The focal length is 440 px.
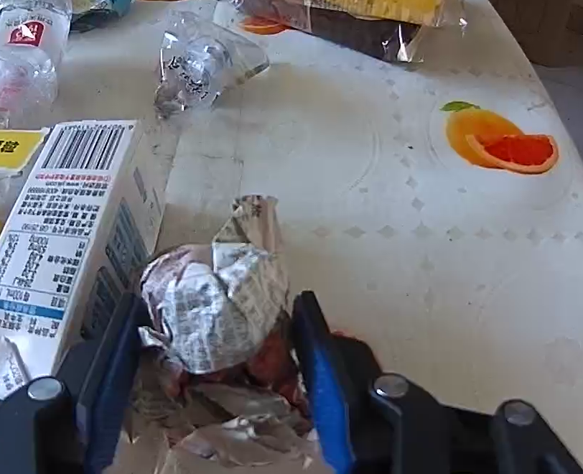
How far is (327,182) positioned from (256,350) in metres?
0.12

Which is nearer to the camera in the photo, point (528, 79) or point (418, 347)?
point (418, 347)

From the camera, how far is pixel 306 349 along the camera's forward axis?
101 mm

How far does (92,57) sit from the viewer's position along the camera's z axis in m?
0.27

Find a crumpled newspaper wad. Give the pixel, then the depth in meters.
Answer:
[215,309], 0.097 meters

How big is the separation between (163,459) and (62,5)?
27.3cm

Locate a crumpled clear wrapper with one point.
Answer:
(197, 69)

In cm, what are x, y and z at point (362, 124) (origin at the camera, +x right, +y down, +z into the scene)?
(3.9, -5.9, 22.9)

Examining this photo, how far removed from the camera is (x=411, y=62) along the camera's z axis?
0.26m

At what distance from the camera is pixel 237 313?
0.325 ft

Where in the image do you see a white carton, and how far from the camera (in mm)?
(72, 238), 124 mm

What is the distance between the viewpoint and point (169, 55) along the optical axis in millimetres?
237

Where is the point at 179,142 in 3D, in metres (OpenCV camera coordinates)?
(-0.057, -0.049, 0.220)

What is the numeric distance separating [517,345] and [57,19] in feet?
1.00

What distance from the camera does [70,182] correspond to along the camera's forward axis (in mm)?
136

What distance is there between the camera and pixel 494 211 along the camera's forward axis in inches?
7.76

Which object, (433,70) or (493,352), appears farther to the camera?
(433,70)

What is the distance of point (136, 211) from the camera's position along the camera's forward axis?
154 mm

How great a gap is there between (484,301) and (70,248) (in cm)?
15.8

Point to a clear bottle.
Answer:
(18,58)
